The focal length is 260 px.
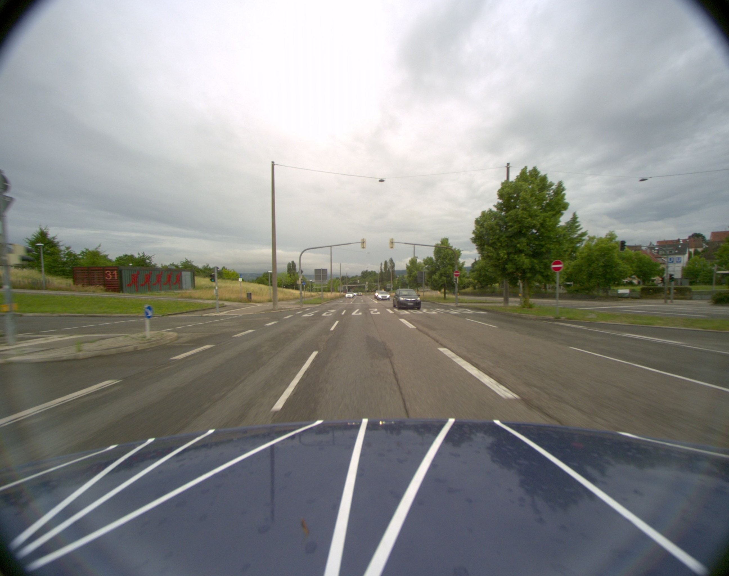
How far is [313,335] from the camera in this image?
31.8 feet

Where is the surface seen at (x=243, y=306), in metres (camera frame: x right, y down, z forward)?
(-11.16, 1.44, 23.27)

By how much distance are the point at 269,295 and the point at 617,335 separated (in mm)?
37906

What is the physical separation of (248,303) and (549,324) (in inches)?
995

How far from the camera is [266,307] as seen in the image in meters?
23.6

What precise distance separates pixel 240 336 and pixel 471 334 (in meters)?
8.61

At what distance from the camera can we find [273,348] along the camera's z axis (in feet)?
24.9

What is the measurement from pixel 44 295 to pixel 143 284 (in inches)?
390

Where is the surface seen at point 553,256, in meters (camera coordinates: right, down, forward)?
(11.47, -2.13, 15.65)

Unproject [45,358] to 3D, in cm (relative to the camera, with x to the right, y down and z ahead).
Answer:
(-773, 163, 618)

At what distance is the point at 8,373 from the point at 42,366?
0.48 meters

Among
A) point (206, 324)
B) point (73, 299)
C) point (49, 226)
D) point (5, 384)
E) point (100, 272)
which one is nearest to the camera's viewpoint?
point (5, 384)

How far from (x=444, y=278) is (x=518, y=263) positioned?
16250 mm

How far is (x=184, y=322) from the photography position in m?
13.9

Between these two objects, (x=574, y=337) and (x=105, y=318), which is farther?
(x=105, y=318)

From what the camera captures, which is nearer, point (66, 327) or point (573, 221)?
point (66, 327)

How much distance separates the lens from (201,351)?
752cm

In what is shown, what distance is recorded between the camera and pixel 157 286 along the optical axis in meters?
31.2

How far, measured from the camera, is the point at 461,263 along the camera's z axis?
35.9m

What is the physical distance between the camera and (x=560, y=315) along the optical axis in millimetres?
14079

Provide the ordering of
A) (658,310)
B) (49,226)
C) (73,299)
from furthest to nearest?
1. (49,226)
2. (73,299)
3. (658,310)

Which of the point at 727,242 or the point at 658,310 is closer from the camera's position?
the point at 658,310

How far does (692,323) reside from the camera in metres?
11.5
